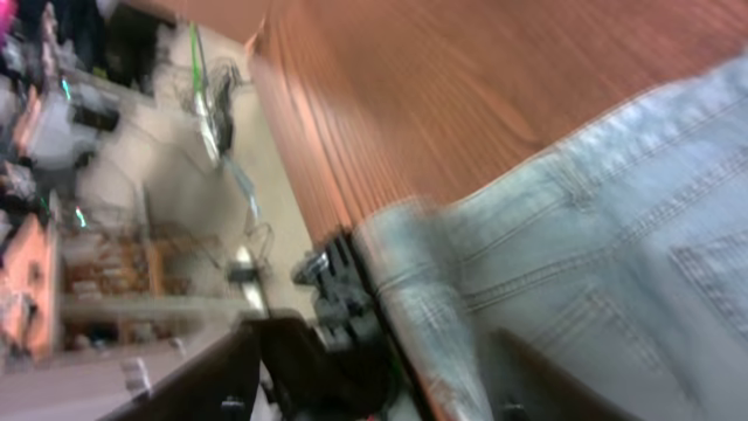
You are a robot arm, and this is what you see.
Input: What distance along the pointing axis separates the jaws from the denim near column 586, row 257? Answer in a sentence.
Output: The approach-axis offset between the TCP and the denim near column 586, row 257 is 16.7 cm.
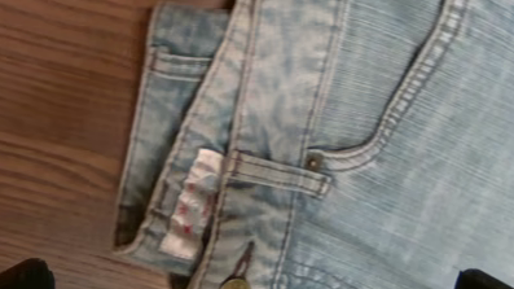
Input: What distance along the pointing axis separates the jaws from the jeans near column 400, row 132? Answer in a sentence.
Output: The approach-axis offset between the TCP and the jeans near column 400, row 132 is 14.3 cm.
